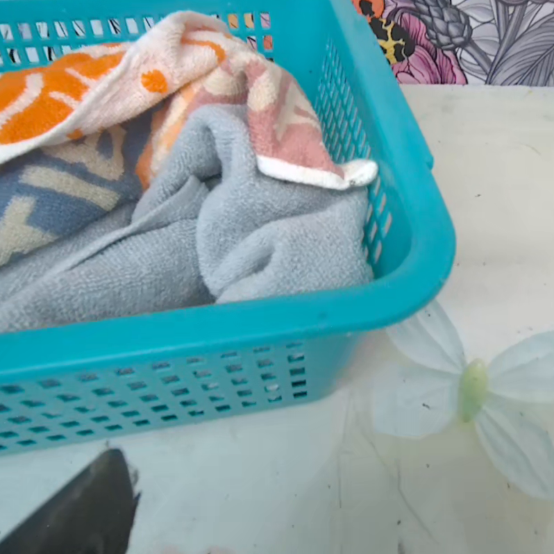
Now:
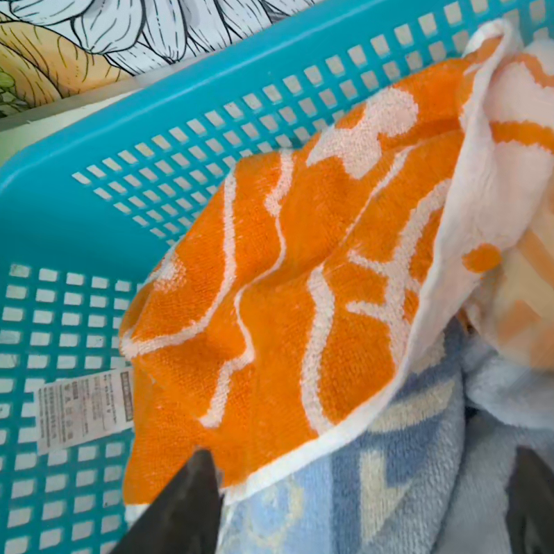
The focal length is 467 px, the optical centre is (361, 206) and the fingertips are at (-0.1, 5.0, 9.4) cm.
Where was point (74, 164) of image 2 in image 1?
out of view
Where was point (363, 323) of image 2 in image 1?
[57, 105]
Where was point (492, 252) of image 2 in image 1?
[162, 80]
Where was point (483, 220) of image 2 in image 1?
[161, 60]
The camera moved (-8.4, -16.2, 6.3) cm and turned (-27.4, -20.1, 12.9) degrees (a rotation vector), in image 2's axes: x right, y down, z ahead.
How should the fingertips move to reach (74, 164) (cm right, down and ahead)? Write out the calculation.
In image 1: out of view, so can't triangulate
Estimated depth: about 23.7 cm
Right of the camera = (x - centre x) * depth / focal length = (74 - 361) * 23.7 / 467 = -14.6 cm
Down from the camera = (y - centre y) * depth / focal length = (164 - 206) * 23.7 / 467 = -2.1 cm
Offset = (right, down, depth) - fingertips = (-14.6, -2.1, 23.7) - (-0.1, 5.0, 9.4) = (-14.5, -7.1, 14.3) cm
Between the fingers? no
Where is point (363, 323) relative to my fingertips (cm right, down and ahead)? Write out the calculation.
In image 1: (57, 105)
Lens distortion: small
With the camera's turn undone = (57, 105) rotated by (27.4, 20.1, -12.9) degrees = (180, -72)
Shift in y = -72 - 323 = -395 px
Pixels from centre = -72 - 206 = -278 px
Depth = (focal length * move down - pixels from centre * move ahead) / shift = (467 * (-16.2) - (-278) * 6.3) / (-395) = (-7565.4 - (-1751.4)) / (-395) = -5814 / (-395) = 14.7 cm
Right of the camera: about 0.1 cm
Down from the camera: about 3.4 cm
Offset = (right, down, depth) - fingertips = (0.1, 3.4, 14.7) - (-0.1, 5.0, 9.4) = (0.2, -1.6, 5.3) cm
Between the fingers? no
